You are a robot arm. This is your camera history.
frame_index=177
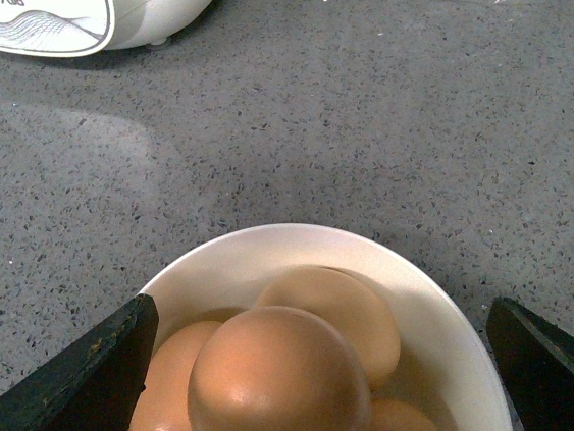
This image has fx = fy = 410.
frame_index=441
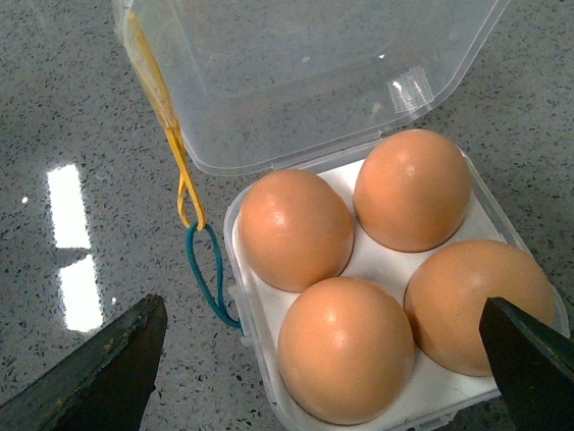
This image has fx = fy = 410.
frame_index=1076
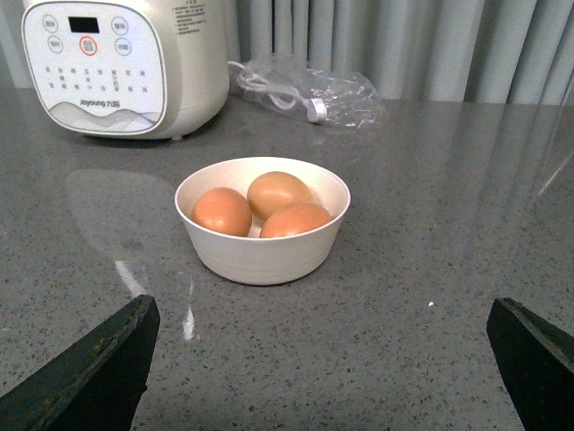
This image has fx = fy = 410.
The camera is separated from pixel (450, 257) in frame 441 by 125 millimetres.
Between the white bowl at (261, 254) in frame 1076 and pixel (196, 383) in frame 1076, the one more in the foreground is pixel (196, 383) in frame 1076.
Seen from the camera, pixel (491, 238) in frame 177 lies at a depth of 186 millimetres.
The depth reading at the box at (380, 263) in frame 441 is 148 millimetres.
